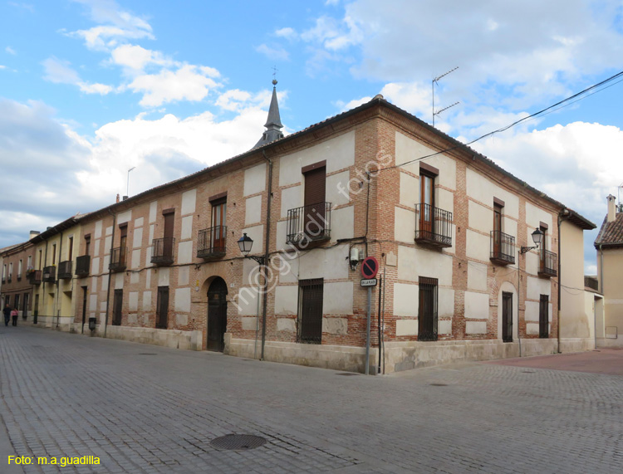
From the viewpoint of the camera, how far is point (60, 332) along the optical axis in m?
27.3

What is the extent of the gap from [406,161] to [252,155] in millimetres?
5177

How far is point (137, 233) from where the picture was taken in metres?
21.7

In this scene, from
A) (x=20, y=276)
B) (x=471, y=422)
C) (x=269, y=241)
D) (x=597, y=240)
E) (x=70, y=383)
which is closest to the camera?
(x=471, y=422)

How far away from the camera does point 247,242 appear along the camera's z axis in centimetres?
1475

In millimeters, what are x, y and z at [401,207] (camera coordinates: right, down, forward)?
(2270, -753, 12562)

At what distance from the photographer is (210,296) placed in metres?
17.3

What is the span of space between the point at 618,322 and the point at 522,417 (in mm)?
22096

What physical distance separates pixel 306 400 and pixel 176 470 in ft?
11.8

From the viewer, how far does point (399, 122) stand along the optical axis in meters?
12.7

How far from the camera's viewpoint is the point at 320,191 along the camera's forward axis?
13.6 metres

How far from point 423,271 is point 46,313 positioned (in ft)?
92.5

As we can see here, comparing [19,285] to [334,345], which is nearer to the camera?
[334,345]

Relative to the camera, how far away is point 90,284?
25594mm

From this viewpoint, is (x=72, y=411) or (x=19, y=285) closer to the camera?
(x=72, y=411)

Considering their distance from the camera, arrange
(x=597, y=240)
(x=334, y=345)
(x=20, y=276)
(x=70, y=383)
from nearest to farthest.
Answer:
(x=70, y=383) < (x=334, y=345) < (x=597, y=240) < (x=20, y=276)

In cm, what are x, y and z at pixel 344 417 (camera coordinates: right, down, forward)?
(43, 236, 654)

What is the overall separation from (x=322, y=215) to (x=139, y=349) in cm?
841

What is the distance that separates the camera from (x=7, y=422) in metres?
5.82

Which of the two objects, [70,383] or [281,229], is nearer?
[70,383]

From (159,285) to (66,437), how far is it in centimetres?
1470

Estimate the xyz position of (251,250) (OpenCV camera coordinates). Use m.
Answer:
(-1.85, 0.41, 15.30)

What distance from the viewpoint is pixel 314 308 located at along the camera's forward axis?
13.1 m
